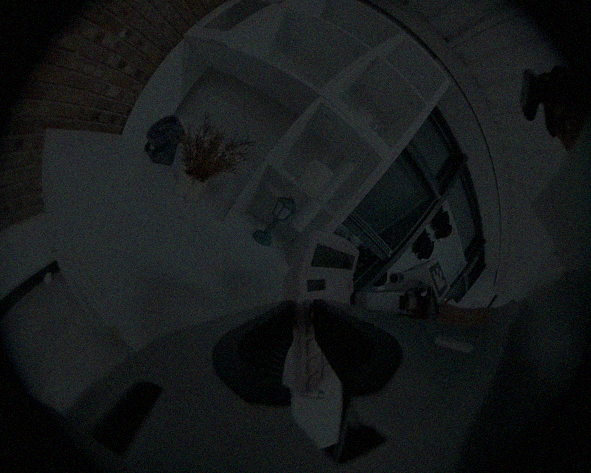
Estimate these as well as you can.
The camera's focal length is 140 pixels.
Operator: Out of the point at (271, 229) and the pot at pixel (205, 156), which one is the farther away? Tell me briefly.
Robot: The point at (271, 229) is further.
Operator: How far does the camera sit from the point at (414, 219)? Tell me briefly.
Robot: Looks like 45.8 inches.
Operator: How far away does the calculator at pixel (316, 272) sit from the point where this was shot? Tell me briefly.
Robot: 4.9 inches or so.
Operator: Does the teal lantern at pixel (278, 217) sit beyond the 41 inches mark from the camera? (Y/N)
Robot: N.
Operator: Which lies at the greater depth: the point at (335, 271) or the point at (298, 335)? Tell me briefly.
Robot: I think the point at (335, 271).
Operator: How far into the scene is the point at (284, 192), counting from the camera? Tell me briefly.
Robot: It's 26.1 inches away.
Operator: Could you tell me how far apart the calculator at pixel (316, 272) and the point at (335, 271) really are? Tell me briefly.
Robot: Roughly 0.9 inches in a straight line.
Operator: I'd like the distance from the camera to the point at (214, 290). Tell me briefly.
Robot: It's roughly 9.3 inches from the lens.
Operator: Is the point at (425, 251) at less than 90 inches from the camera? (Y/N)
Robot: Y.
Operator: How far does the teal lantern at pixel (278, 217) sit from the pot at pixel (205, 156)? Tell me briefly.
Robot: 11.1 inches or so.
